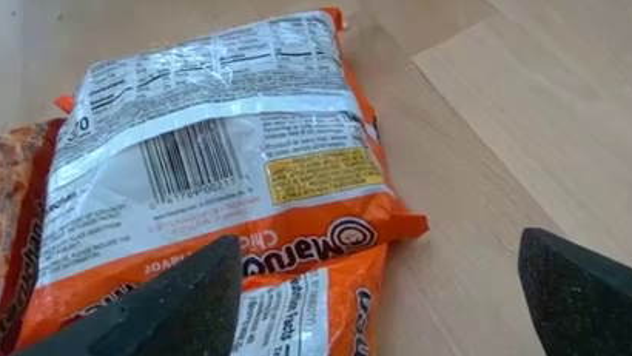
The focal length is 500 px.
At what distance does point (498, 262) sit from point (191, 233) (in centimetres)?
10.1

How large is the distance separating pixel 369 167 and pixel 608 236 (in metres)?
0.085

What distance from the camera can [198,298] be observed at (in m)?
0.082

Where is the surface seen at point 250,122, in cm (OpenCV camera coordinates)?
(-2.1, -1.8, 15.9)

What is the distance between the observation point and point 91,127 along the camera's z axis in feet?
0.579

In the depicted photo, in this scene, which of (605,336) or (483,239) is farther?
(483,239)

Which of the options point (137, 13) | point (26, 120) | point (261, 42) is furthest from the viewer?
point (137, 13)

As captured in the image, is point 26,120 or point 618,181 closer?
point 618,181

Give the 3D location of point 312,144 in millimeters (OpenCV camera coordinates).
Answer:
(-1, -11, 156)

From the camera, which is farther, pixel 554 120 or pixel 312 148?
pixel 554 120

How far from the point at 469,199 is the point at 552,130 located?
4.5 centimetres

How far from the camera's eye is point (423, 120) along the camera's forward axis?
0.210 meters

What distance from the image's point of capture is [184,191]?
0.153 metres

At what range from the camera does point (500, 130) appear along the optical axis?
0.197 metres

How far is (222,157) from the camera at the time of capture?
0.507 feet

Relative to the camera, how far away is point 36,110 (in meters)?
0.286

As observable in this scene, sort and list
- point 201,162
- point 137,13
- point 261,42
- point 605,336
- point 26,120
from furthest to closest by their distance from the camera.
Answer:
point 137,13
point 26,120
point 261,42
point 201,162
point 605,336

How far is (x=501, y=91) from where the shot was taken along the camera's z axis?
0.684ft

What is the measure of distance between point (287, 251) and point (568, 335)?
7.9cm

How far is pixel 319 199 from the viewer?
145 millimetres

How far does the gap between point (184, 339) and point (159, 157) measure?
0.294ft

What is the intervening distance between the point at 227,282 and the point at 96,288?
6.8cm

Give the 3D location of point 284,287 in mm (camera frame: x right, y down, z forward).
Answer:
(-8, 28, 129)
